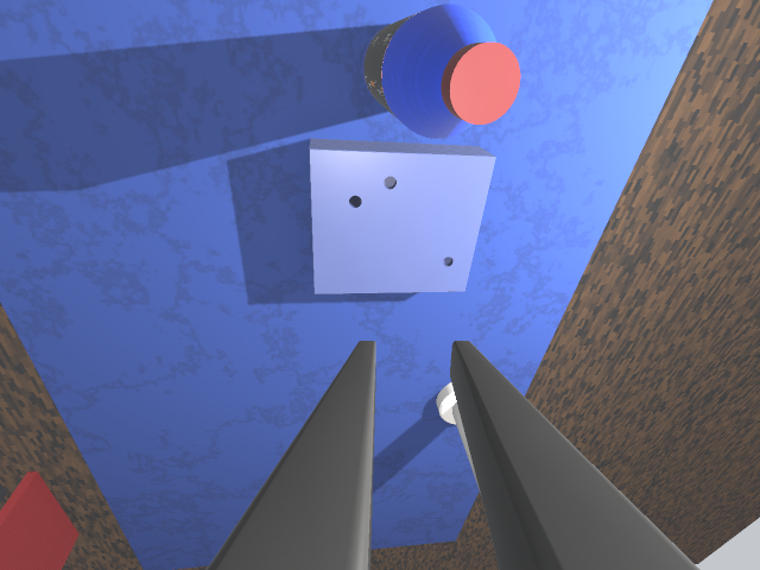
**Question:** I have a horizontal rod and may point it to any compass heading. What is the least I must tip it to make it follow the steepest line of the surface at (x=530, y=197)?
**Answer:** 0°.

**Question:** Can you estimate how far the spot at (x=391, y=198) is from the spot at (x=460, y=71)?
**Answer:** 0.19 m.

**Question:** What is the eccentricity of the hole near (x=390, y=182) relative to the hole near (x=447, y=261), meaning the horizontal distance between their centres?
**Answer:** 0.11 m.

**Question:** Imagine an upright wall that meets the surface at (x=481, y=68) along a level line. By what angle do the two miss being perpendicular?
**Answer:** 0°.

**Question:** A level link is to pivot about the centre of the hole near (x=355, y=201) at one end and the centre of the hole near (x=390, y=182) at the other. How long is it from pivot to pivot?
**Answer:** 0.04 m.

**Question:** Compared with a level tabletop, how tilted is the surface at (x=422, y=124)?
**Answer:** 65°.

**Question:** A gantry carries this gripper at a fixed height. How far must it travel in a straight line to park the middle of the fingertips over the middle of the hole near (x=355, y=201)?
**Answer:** 0.03 m.

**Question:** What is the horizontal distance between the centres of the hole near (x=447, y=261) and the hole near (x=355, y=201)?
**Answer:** 0.12 m.

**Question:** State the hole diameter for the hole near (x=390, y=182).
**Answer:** 0.01 m.

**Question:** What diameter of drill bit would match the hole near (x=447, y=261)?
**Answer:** 0.01 m.

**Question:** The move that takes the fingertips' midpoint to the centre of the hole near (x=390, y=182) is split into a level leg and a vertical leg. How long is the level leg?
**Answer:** 0.03 m.

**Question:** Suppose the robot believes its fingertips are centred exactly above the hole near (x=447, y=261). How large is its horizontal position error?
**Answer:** 0.13 m.

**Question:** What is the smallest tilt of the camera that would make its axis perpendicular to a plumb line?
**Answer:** 56°.

